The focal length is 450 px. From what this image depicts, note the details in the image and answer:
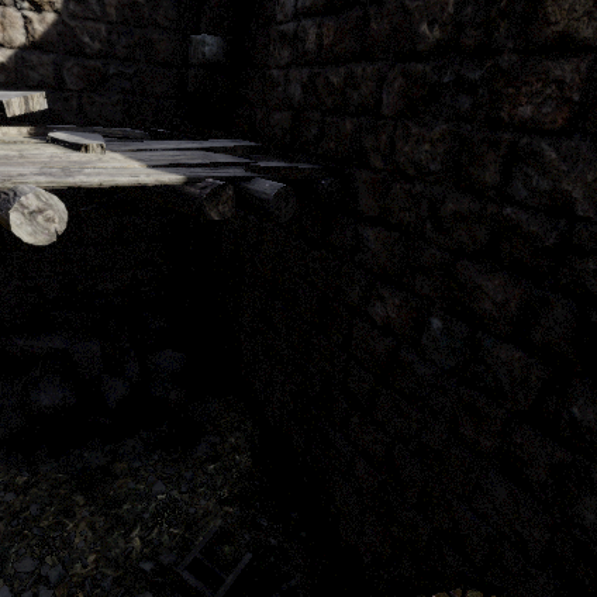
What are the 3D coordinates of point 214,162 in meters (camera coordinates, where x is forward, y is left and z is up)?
(3.94, 0.76, 1.23)

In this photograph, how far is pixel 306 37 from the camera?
4.92 metres

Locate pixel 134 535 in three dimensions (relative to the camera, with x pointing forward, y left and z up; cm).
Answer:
(534, 197, -280)

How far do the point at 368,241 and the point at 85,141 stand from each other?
2713 mm

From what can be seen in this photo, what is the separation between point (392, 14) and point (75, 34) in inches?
185

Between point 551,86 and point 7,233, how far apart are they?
702cm

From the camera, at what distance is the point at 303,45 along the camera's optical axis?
16.3 feet

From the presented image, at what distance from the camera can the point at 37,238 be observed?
2.36 metres

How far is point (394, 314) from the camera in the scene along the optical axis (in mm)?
4223

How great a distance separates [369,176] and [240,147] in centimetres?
143

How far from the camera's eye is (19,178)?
2.47 meters

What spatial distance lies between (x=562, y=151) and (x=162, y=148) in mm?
3164

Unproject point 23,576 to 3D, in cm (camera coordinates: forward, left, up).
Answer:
(479, 299, -299)

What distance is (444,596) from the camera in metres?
5.26

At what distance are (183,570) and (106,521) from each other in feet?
4.47

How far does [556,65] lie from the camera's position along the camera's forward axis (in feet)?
9.47

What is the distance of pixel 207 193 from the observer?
3.24 metres

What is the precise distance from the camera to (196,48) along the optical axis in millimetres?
6081
